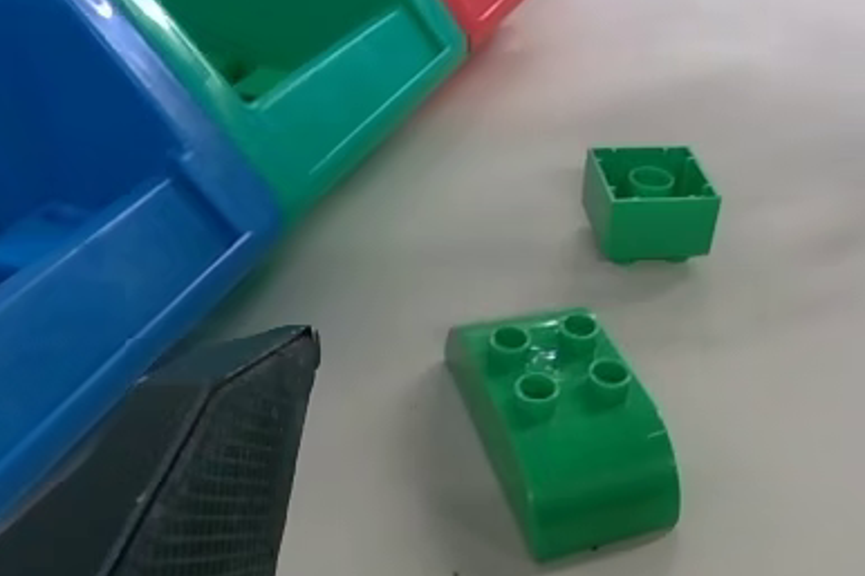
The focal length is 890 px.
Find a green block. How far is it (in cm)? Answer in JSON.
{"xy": [568, 424], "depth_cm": 16.2}
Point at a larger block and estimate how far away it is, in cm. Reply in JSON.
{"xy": [50, 211], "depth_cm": 18.2}
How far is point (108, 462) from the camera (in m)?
0.066
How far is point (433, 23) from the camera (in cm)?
25.8
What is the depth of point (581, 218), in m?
0.250
